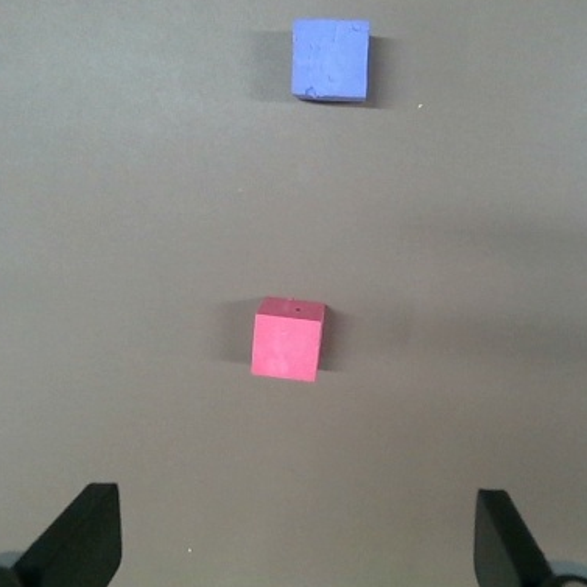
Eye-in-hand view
the pink cube @ [288, 326] left-right offset from the jaws: 0.03m left
Vertical direction from the gripper axis to the purple-blue cube @ [329, 47] in wrist view: Up
the purple-blue cube @ [329, 47] forward separation from the jaw tips along the gripper's pointing direction: 0.34m
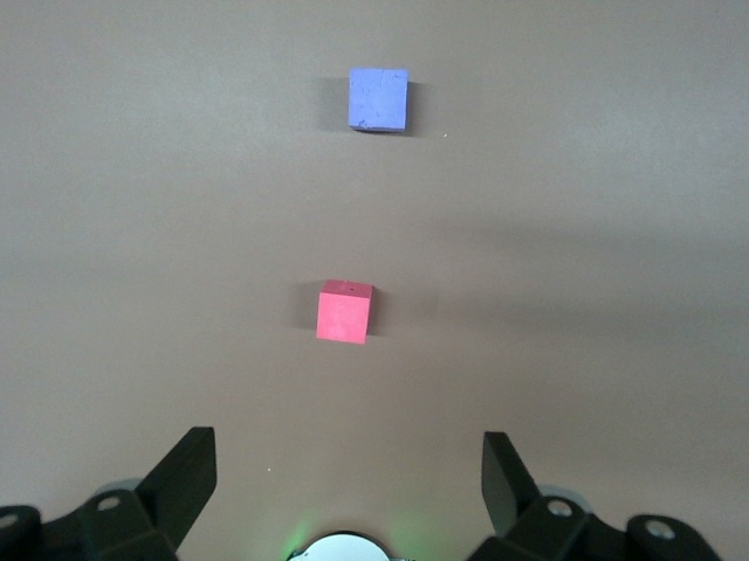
the pink cube @ [344, 300] left-right offset from the jaws: 0.03m left
Vertical direction from the gripper axis to the pink cube @ [344, 300] in wrist view: Up
the purple-blue cube @ [378, 90] forward separation from the jaw tips along the gripper's pointing direction: 0.33m
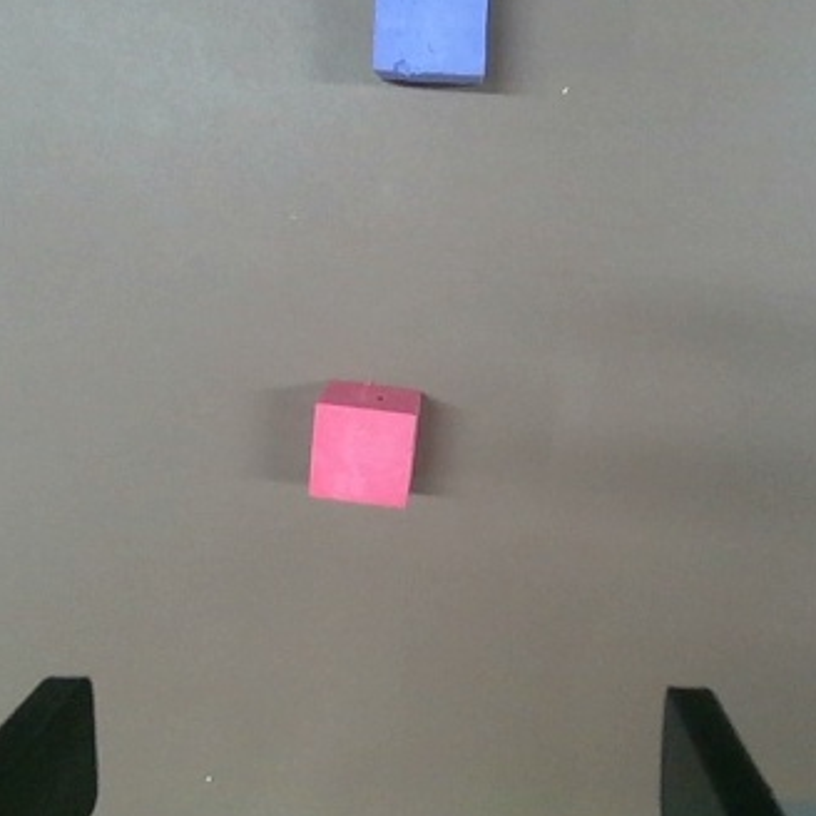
the pink cube @ [364, 429] left-right offset from the jaws: 0.04m left
Vertical direction from the gripper axis to the purple-blue cube @ [429, 31] in wrist view: Up
the purple-blue cube @ [429, 31] forward separation from the jaw tips along the gripper's pointing direction: 0.38m
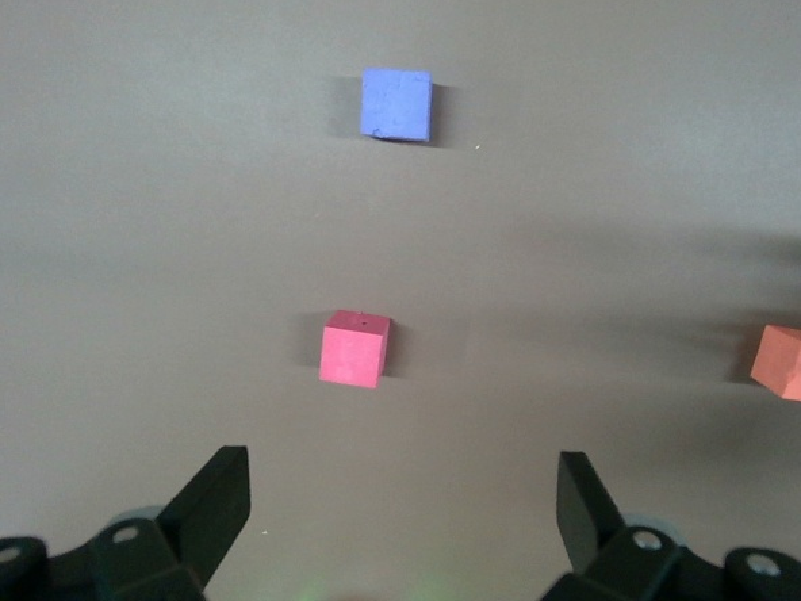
the purple-blue cube @ [395, 96] left-right offset from the jaws: 0.03m left
Vertical direction from the gripper axis to the purple-blue cube @ [395, 96] in wrist view: Up
the purple-blue cube @ [395, 96] forward separation from the jaw tips along the gripper's pointing direction: 0.33m
